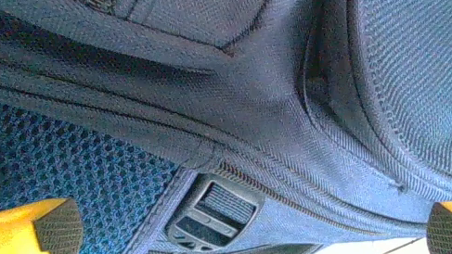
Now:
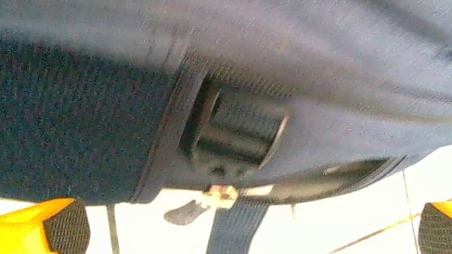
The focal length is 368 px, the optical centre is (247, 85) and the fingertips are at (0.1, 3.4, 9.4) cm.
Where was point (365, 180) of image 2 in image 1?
out of view
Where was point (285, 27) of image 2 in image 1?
[297, 156]
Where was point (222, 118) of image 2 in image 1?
[209, 202]
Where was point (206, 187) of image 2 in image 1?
out of view
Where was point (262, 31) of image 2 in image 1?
[279, 156]
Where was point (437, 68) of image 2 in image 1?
[388, 197]
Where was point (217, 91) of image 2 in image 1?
[210, 180]
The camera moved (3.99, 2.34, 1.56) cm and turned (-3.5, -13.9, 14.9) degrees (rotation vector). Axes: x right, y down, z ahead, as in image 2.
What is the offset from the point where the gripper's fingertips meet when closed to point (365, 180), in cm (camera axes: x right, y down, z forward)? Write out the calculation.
Same point in image 1: out of view, so can't triangulate
Estimated depth: about 18.1 cm
Right of the camera = (x - centre x) * depth / focal length = (365 - 247) * 18.1 / 368 = 5.8 cm
Down from the camera = (y - centre y) * depth / focal length = (180 - 85) * 18.1 / 368 = 4.7 cm
Offset = (right, down, depth) - fingertips = (5.8, 4.7, 18.1) - (0.1, 3.4, 9.4) = (5.7, 1.3, 8.7) cm
Would the fingertips close on that exact spot? no
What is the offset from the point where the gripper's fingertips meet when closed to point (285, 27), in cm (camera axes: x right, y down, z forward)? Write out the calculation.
Same point in image 1: (297, 156)
Lens distortion: small
With the camera's turn undone = (297, 156) rotated by (3.5, 13.9, -14.9) degrees = (406, 109)
Shift in x = 406 - 285 = 121 px
Pixels from centre = 406 - 247 = 159 px
Depth = (focal length * move right - pixels from centre * move ahead) / shift = (368 * 3.99 - 159 * 1.56) / 121 = (1468.32 - 248.04) / 121 = 1220.28 / 121 = 10.1 cm
Right of the camera = (x - centre x) * depth / focal length = (285 - 247) * 10.1 / 368 = 1.0 cm
Down from the camera = (y - centre y) * depth / focal length = (27 - 85) * 10.1 / 368 = -1.6 cm
Offset = (right, down, depth) - fingertips = (1.0, -1.6, 10.1) - (0.1, 3.4, 9.4) = (0.9, -5.0, 0.7) cm
Would the fingertips close on that exact spot? no
